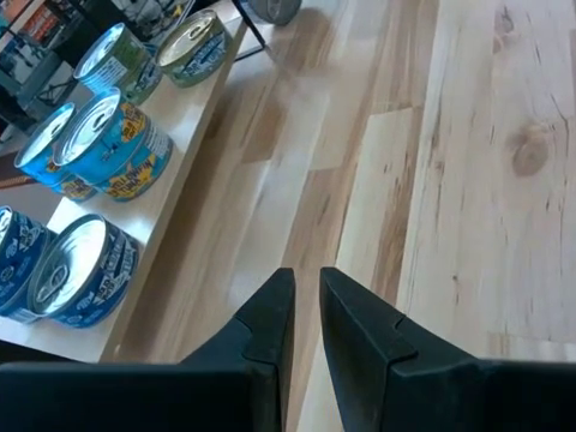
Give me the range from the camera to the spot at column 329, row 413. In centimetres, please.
21.1 centimetres.
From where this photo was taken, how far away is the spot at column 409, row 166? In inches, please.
10.7 inches.
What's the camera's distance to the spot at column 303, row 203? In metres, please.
0.305 metres.
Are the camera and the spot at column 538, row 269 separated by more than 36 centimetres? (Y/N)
N.
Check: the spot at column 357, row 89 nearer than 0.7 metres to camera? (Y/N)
Y.
